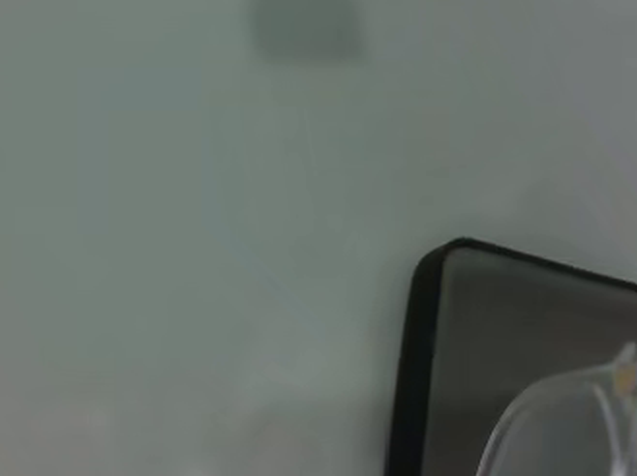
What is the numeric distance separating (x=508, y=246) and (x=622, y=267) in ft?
0.111

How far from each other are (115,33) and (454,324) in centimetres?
10.6

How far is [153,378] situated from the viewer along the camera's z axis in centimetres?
26.4

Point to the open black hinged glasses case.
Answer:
(492, 378)

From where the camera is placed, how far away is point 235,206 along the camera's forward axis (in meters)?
0.281

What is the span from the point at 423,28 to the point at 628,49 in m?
0.063

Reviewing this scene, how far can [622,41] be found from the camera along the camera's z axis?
13.29 inches

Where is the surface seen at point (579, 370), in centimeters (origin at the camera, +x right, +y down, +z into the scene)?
(6.0, 3.0, 27.8)

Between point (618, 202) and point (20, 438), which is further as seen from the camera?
point (618, 202)

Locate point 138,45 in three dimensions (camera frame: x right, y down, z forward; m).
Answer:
(-0.044, -0.047, 0.281)

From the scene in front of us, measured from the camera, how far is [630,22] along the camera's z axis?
0.340m

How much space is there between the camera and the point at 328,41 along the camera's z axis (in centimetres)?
30.1

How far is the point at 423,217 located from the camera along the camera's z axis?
300 millimetres

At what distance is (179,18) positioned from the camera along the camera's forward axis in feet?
0.941

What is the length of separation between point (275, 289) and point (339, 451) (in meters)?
0.041

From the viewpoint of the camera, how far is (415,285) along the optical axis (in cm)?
28.9
